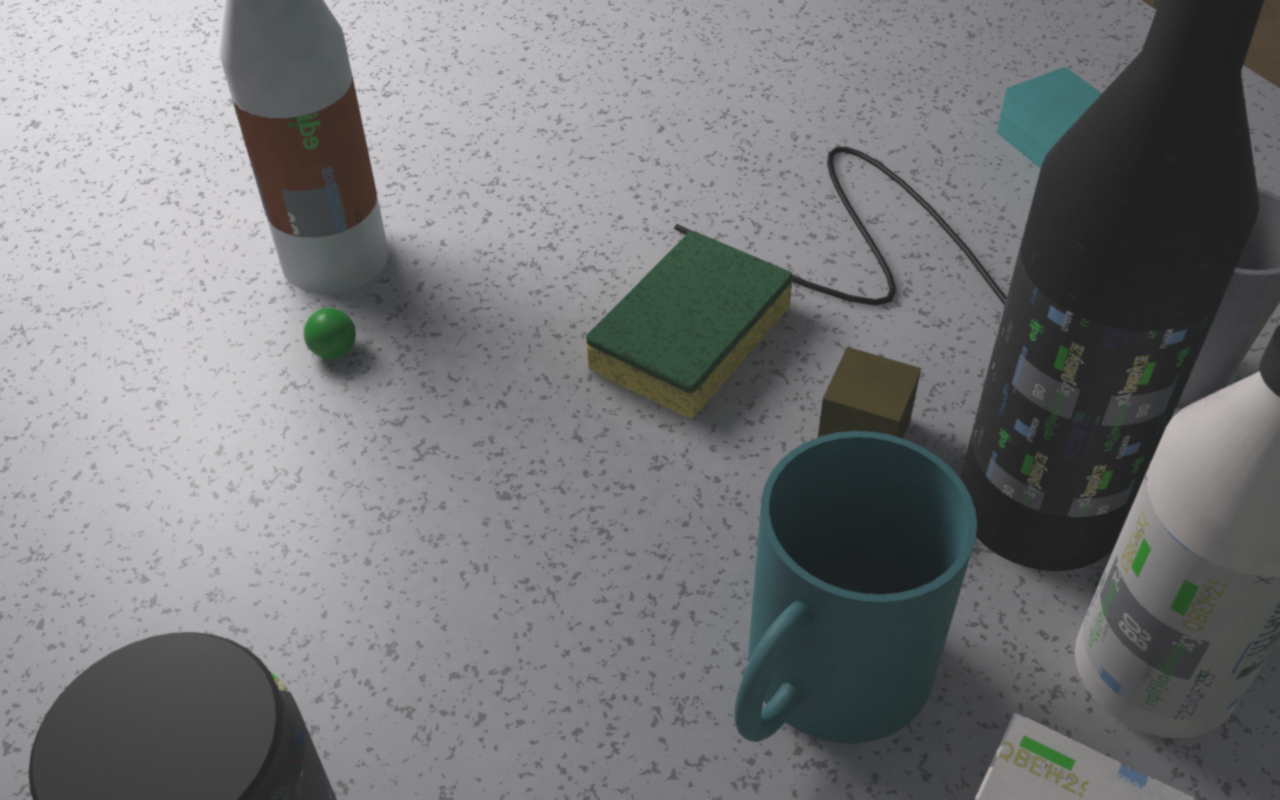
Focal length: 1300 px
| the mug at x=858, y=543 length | 127 millimetres. |
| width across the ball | 26 millimetres. |
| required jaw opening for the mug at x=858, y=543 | 74 millimetres. |
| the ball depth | 659 millimetres. |
